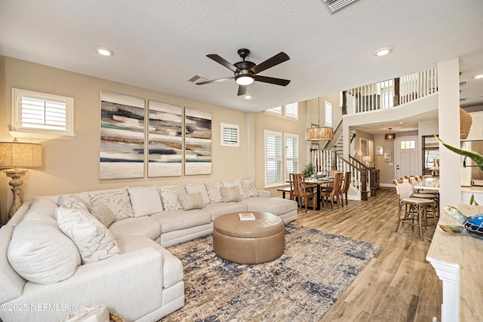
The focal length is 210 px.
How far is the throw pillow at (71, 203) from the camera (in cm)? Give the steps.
Endpoints: (57, 201), (89, 207)
True span ~ 39.2 cm
Apparent span = sqrt((89 - 57)**2 + (207 - 201)**2) = 33 px
Depth = focal length * true span / apparent span = 210 * 39.2 / 33 = 249.5 cm
